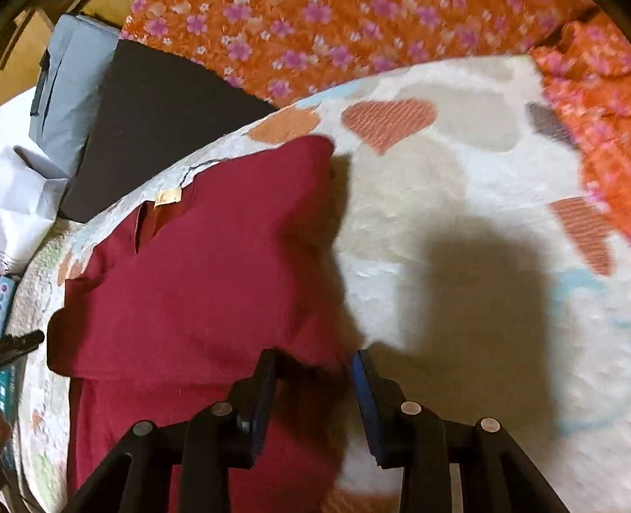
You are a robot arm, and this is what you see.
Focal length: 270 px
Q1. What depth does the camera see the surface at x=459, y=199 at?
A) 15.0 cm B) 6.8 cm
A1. A) 15.0 cm

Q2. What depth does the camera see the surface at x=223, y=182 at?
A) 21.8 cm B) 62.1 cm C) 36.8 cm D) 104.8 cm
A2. A) 21.8 cm

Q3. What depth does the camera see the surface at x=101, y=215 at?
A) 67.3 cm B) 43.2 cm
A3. B) 43.2 cm

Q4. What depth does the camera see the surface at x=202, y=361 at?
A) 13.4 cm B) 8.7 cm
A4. A) 13.4 cm

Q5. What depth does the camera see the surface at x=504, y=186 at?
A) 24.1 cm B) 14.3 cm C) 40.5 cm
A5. B) 14.3 cm

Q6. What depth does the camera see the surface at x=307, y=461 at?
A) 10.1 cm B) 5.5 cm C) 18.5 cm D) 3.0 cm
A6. A) 10.1 cm

